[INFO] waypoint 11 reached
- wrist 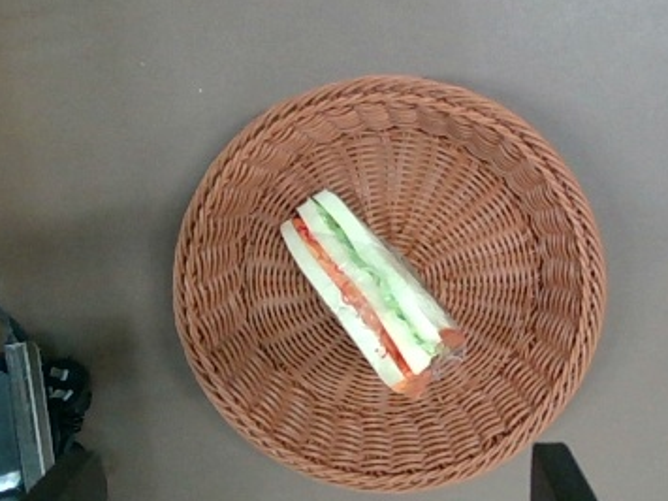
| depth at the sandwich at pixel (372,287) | 457 millimeters |
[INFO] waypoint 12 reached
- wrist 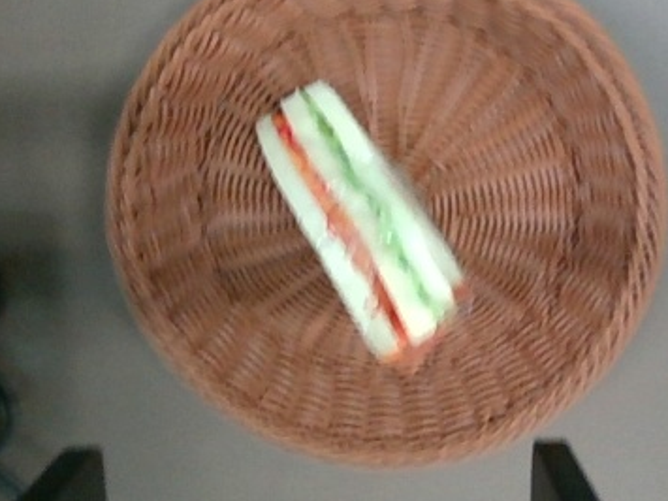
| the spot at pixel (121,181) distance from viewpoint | 388 millimeters |
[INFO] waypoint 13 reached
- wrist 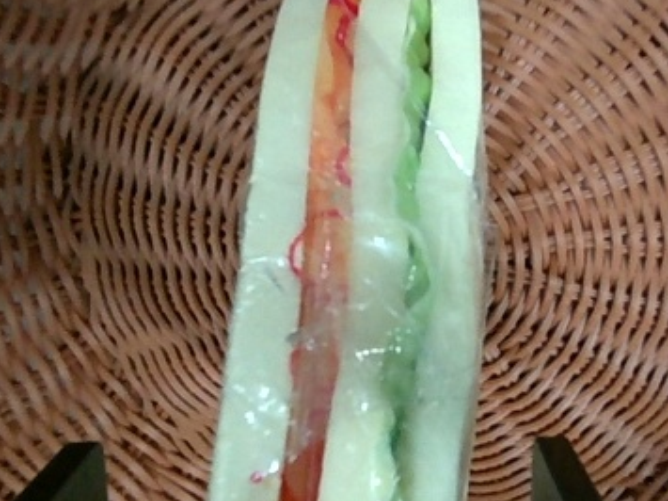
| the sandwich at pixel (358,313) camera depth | 143 millimeters |
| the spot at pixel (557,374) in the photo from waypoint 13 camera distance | 229 millimeters |
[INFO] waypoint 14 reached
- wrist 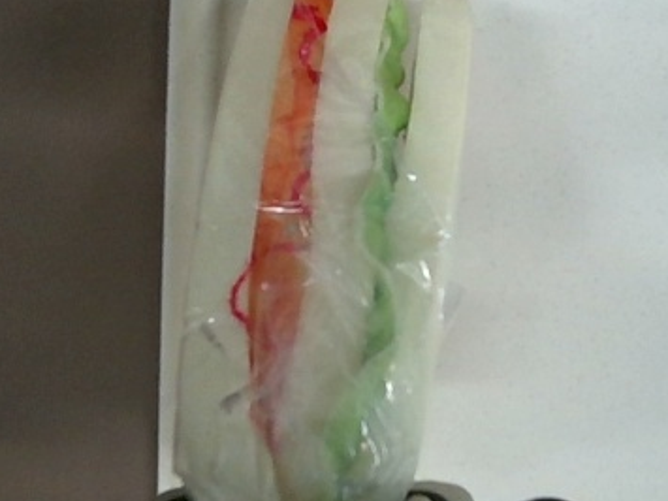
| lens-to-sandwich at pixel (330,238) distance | 126 millimeters |
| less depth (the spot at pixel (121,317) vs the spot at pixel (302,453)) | The spot at pixel (302,453) |
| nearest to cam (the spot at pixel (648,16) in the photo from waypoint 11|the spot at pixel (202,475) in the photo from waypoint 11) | The spot at pixel (648,16) in the photo from waypoint 11 |
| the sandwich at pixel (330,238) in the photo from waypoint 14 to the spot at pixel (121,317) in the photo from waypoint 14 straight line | 120 millimeters |
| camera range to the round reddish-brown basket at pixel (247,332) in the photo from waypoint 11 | 556 millimeters |
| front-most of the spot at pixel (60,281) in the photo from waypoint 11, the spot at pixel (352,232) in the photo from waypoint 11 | The spot at pixel (352,232) in the photo from waypoint 11 |
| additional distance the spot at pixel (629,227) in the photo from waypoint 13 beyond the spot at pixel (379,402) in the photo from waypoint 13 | 71 millimeters |
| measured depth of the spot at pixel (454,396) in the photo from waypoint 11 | 551 millimeters |
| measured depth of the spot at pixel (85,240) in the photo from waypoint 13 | 247 millimeters |
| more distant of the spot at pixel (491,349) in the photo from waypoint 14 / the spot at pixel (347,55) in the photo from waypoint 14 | The spot at pixel (491,349) in the photo from waypoint 14 |
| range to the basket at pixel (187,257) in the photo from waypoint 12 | 435 millimeters |
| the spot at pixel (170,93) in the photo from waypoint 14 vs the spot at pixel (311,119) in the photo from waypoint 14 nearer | The spot at pixel (311,119) in the photo from waypoint 14 |
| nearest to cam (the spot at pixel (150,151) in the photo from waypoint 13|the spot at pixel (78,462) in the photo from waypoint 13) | The spot at pixel (78,462) in the photo from waypoint 13 |
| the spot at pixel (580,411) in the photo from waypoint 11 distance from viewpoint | 558 millimeters |
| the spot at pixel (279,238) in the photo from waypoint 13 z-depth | 150 millimeters |
